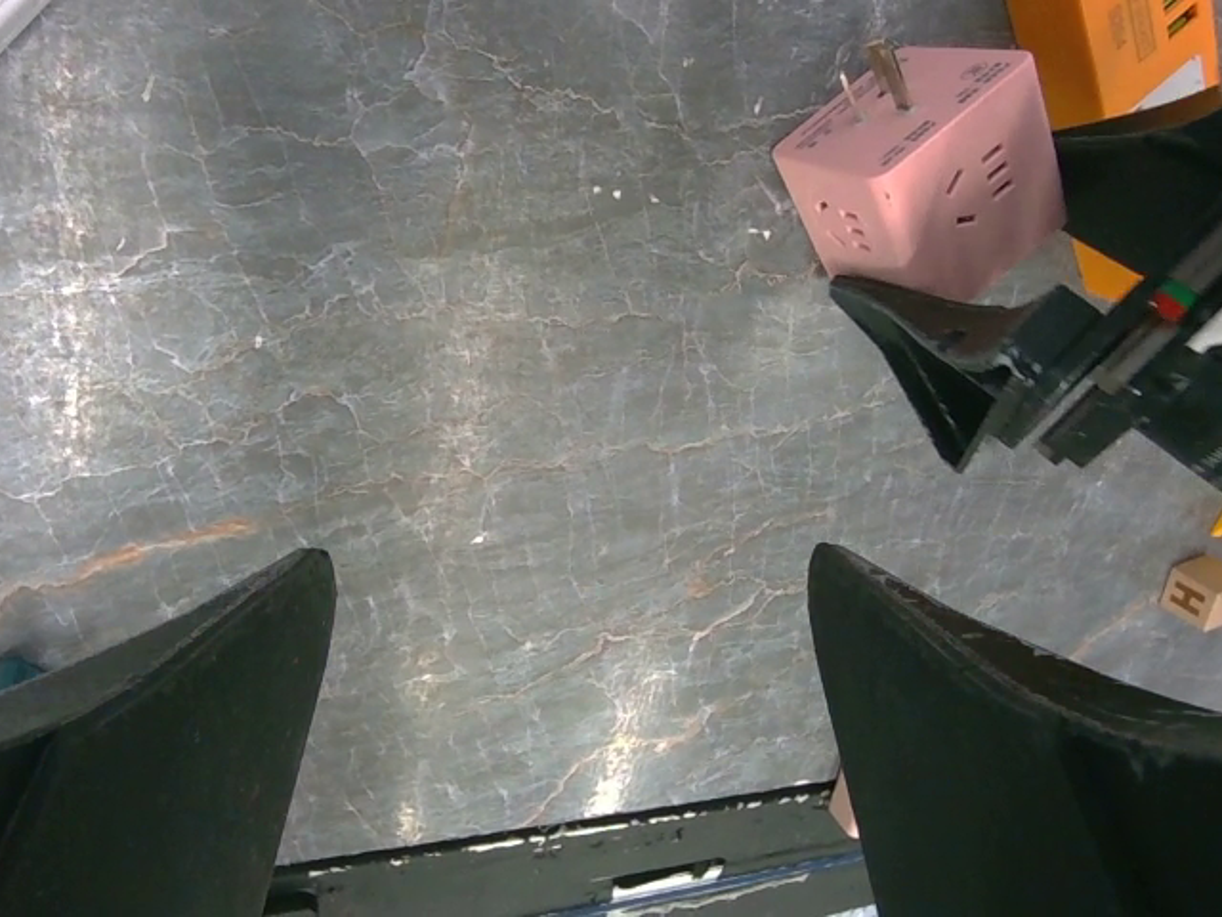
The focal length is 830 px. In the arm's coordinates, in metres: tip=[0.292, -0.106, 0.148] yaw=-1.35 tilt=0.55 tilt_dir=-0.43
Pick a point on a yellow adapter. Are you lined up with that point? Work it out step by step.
Yellow adapter: at (1123, 52)
Going straight down, the gripper lands at: (417, 343)
Gap right in the picture ~ 0.240 m
Gap up in the picture ~ 0.084 m
Picture right, in the arm's axes = (cos(yaw), sin(yaw)) = (cos(-1.35), sin(-1.35)) = (0.219, -0.976)
Picture up, in the arm's axes = (-sin(yaw), cos(yaw)) = (0.976, 0.219)
Move = gap right * picture right + gap up * picture up = 0.240 * (0.219, -0.976) + 0.084 * (0.976, 0.219) = (0.135, -0.216) m
Target = tip + move = (0.292, -0.106) + (0.135, -0.216) = (0.427, -0.322) m
Distance to move = sqrt(0.135**2 + (-0.216)**2) = 0.255 m
Lined up (within 0.02 m)? 0.255 >= 0.02, so no
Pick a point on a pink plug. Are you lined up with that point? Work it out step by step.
Pink plug: at (917, 167)
Going straight down, the gripper lands at: (417, 343)
Gap right in the picture ~ 0.135 m
Gap up in the picture ~ 0.055 m
Picture right, in the arm's axes = (cos(yaw), sin(yaw)) = (cos(-1.35), sin(-1.35)) = (0.219, -0.976)
Picture up, in the arm's axes = (-sin(yaw), cos(yaw)) = (0.976, 0.219)
Move = gap right * picture right + gap up * picture up = 0.135 * (0.219, -0.976) + 0.055 * (0.976, 0.219) = (0.083, -0.120) m
Target = tip + move = (0.292, -0.106) + (0.083, -0.120) = (0.375, -0.226) m
Distance to move = sqrt(0.083**2 + (-0.120)**2) = 0.146 m
Lined up (within 0.02 m)? 0.146 >= 0.02, so no
